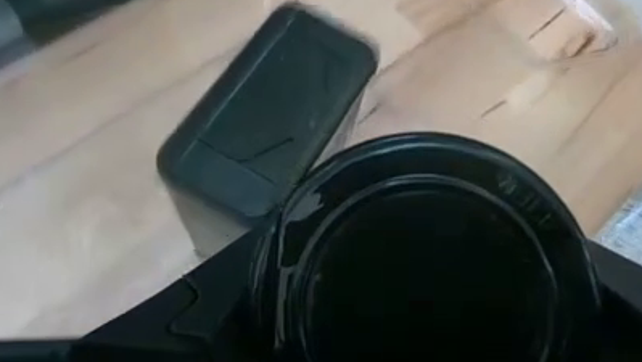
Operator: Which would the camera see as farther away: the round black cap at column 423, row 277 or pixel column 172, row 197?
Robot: pixel column 172, row 197
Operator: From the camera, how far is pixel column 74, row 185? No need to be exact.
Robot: 20cm
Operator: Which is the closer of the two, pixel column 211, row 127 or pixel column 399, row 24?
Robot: pixel column 211, row 127
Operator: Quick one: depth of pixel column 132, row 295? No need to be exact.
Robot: 19cm
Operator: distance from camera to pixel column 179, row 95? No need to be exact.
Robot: 22cm
